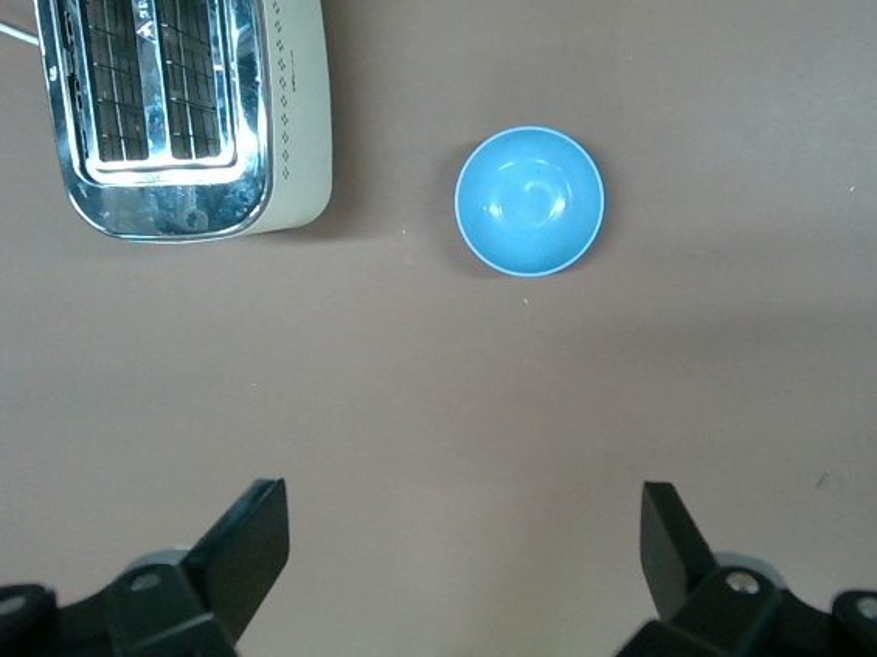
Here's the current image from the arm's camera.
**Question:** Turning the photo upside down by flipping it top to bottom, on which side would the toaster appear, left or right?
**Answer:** left

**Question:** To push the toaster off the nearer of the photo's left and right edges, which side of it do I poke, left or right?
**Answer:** right

